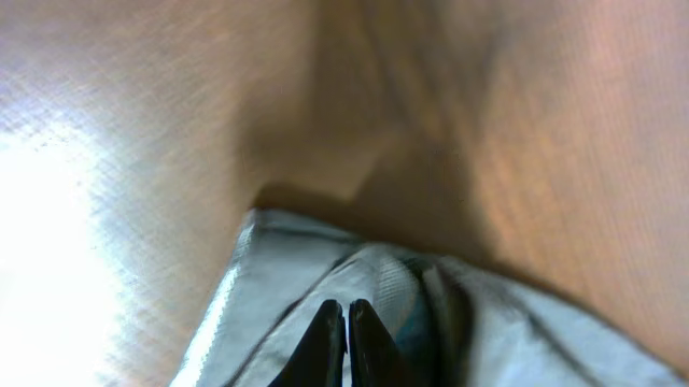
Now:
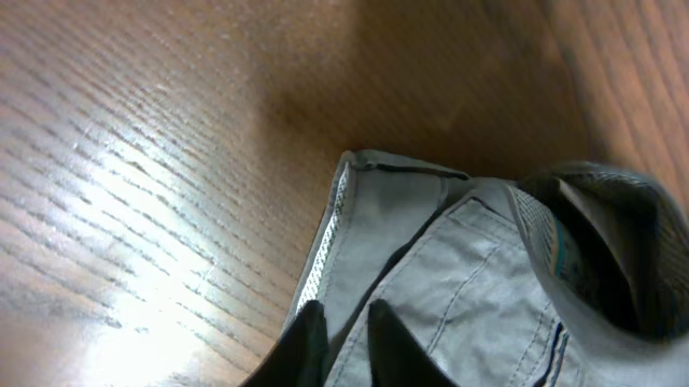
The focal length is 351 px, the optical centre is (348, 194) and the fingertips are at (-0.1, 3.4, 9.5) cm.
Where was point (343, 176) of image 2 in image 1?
[249, 230]
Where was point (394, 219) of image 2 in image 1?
[288, 277]
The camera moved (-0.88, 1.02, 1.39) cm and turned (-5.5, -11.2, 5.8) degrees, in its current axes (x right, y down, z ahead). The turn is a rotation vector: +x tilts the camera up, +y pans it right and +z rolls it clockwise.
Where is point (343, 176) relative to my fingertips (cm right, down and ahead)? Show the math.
Match in image 1: (249, 230)
Lens distortion: small
Corrected for the turn = (249, 230) rotated by (5.5, 11.2, -5.8) degrees = (323, 202)
Disparity in y = 202 - 176 = 26 px
Pixels from centre = 202 - 194 = 8 px
Depth = (focal length * move down - pixels from centre * move ahead) / disparity = (351 * 1.02 - 8 * 1.39) / 26 = (358.02 - 11.12) / 26 = 346.9 / 26 = 13.3 cm
Right of the camera = (x - centre x) * depth / focal length = (343 - 348) * 13.3 / 351 = -0.2 cm
Down from the camera = (y - centre y) * depth / focal length = (176 - 194) * 13.3 / 351 = -0.7 cm
Offset = (right, down, depth) - fingertips = (-0.2, -0.7, 13.3) - (-0.1, 3.4, 9.5) = (-0.1, -4.1, 3.8) cm
Is that point where the fingertips would close? no
